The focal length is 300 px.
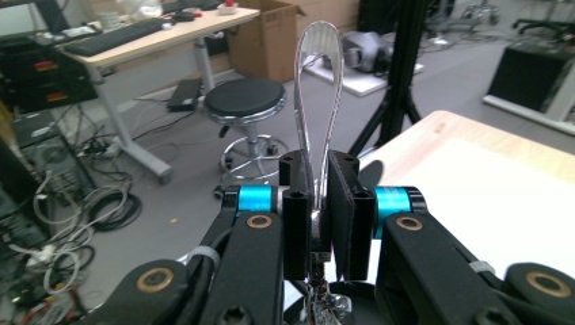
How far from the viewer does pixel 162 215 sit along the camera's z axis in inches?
49.19

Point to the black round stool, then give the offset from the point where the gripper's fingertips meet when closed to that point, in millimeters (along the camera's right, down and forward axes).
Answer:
[244, 102], offset (-166, -228, 965)

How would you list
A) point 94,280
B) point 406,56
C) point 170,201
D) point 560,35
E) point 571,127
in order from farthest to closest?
point 560,35, point 571,127, point 170,201, point 406,56, point 94,280

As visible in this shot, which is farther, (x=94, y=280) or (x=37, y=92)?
(x=37, y=92)

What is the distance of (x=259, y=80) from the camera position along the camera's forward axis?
4.005 ft

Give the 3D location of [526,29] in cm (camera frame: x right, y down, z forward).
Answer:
(230.9, -129.0, 281.9)

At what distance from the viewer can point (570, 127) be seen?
1.563 m

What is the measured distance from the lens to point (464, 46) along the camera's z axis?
2.680 metres

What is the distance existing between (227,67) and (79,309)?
2066mm

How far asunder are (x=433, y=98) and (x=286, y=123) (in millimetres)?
1005

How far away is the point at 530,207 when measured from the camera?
388mm

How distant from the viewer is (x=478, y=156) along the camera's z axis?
1.563ft

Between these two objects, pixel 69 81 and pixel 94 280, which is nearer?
pixel 94 280

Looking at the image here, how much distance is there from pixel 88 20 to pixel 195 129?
0.728 metres

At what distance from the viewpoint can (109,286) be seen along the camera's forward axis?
1.012 meters

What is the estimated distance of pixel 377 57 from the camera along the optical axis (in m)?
2.149

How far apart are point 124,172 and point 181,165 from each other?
28.7 centimetres

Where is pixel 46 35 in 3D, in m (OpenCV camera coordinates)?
(-1.023, -0.539, 1.241)
